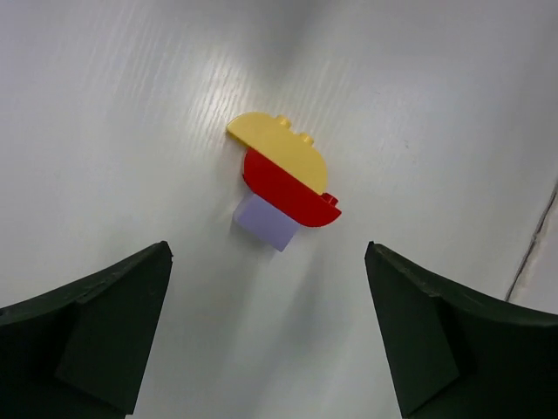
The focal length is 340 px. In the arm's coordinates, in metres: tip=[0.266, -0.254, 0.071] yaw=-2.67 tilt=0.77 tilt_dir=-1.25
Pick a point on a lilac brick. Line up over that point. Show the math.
Lilac brick: pixel (274, 227)
Going straight down, the gripper lands at: (259, 235)
Gap right in the picture ≈ 0.009 m
Gap up in the picture ≈ 0.004 m
Picture right, in the arm's axes = (cos(yaw), sin(yaw)) = (cos(-2.67), sin(-2.67)) = (-0.891, -0.454)
Picture up, in the arm's axes = (-sin(yaw), cos(yaw)) = (0.454, -0.891)
Move = gap right · picture right + gap up · picture up = 0.009 · (-0.891, -0.454) + 0.004 · (0.454, -0.891) = (-0.006, -0.008) m
New position = tip + move = (0.266, -0.254) + (-0.006, -0.008) = (0.260, -0.262) m
Length of the move = √((-0.006)² + (-0.008)²) = 0.010 m
Lined up already (within 0.02 m)? 0.010 < 0.02, so yes
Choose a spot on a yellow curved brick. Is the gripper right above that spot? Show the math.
Yellow curved brick: pixel (268, 134)
Going straight down, the gripper lands at: (259, 235)
Gap right in the picture ≈ 0.005 m
Gap up in the picture ≈ 0.055 m
Picture right, in the arm's axes = (cos(yaw), sin(yaw)) = (cos(-2.67), sin(-2.67)) = (-0.891, -0.454)
Picture up, in the arm's axes = (-sin(yaw), cos(yaw)) = (0.454, -0.891)
Move = gap right · picture right + gap up · picture up = 0.005 · (-0.891, -0.454) + 0.055 · (0.454, -0.891) = (0.021, -0.051) m
New position = tip + move = (0.266, -0.254) + (0.021, -0.051) = (0.287, -0.305) m
Length of the move = √(0.021² + (-0.051)²) = 0.055 m
Lined up (within 0.02 m)? 0.055 ≥ 0.02, so no
